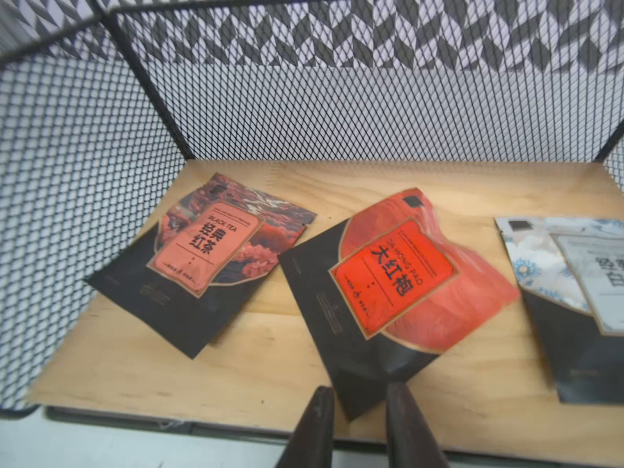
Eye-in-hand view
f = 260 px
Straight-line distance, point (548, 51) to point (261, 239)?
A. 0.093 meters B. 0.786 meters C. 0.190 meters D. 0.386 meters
D
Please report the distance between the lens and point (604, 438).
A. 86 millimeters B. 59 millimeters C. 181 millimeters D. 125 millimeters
A
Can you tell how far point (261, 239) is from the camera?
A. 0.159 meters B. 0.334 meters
A
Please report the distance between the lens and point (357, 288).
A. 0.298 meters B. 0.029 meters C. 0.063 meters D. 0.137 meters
D
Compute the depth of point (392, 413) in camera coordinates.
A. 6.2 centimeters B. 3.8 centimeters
A
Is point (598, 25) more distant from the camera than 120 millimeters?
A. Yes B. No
A
